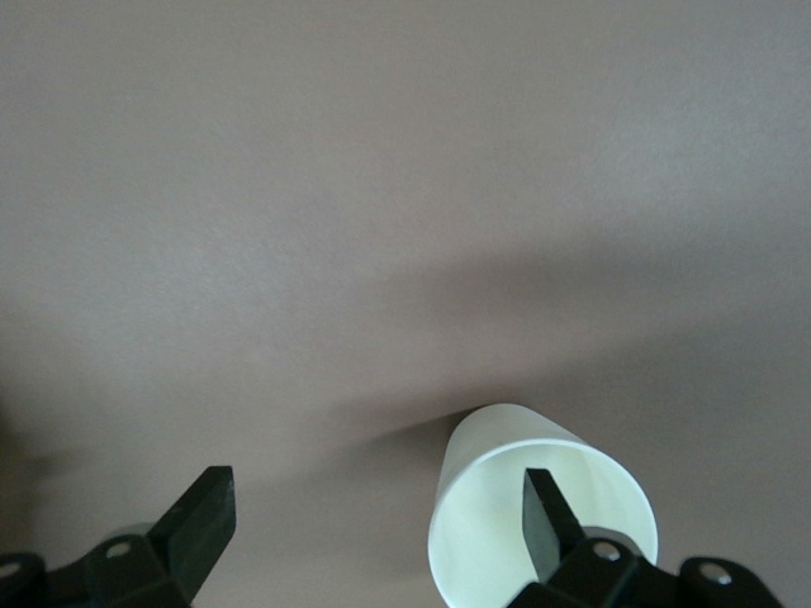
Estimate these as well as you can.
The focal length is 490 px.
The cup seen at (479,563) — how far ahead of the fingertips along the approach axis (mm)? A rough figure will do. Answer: 37 mm
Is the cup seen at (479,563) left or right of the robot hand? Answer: right
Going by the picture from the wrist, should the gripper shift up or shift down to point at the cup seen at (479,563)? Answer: down
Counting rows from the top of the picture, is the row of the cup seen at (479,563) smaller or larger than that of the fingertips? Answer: larger
